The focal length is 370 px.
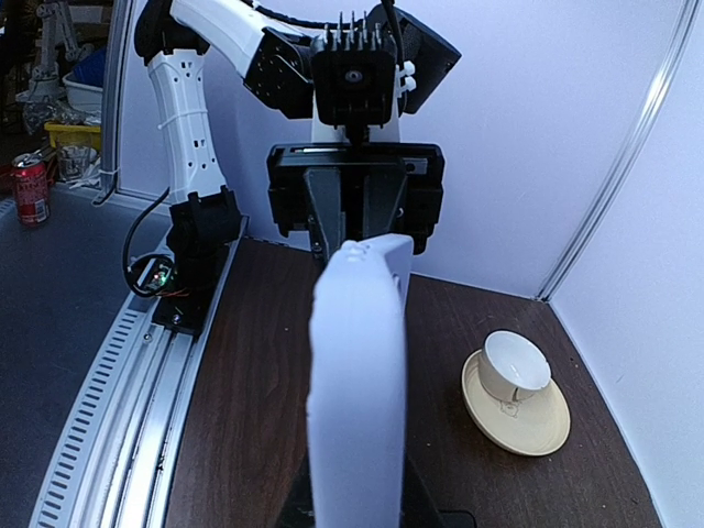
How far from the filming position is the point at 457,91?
22.91 inches

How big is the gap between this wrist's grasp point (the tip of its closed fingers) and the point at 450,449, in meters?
0.393

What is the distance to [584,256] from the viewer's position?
2.490 ft

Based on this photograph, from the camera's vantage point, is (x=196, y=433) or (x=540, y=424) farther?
(x=540, y=424)

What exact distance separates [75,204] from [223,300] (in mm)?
377

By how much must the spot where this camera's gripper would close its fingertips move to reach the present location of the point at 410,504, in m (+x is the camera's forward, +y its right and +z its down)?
(-0.029, 0.009, -0.006)

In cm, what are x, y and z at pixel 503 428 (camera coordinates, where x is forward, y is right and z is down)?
(46.1, 20.5, 23.5)

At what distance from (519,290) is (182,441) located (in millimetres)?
793

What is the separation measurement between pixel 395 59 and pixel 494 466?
1.546ft

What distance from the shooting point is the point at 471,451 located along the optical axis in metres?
0.424

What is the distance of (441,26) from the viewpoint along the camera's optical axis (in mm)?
515

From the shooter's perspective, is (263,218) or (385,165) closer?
(385,165)

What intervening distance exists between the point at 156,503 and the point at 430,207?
35.0cm

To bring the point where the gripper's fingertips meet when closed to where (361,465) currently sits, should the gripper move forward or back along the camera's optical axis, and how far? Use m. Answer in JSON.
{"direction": "back", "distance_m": 0.044}

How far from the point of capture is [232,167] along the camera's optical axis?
2.034 feet

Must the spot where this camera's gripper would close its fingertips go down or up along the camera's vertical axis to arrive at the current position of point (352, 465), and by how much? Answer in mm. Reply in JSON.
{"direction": "up", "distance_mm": 25}

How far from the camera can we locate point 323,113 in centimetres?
16.3

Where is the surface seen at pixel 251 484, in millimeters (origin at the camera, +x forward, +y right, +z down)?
(316, -105, 223)

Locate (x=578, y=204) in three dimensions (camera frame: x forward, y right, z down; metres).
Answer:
(0.731, 0.495, -0.128)

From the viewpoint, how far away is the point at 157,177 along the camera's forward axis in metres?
0.631

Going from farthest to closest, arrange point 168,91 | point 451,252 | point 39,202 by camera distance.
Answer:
1. point 451,252
2. point 39,202
3. point 168,91

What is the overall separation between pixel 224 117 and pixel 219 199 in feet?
0.726

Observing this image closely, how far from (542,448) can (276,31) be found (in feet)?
1.921

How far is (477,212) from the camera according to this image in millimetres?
723

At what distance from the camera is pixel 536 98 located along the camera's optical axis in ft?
1.944

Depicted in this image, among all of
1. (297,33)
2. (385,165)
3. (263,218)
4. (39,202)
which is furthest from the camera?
(263,218)
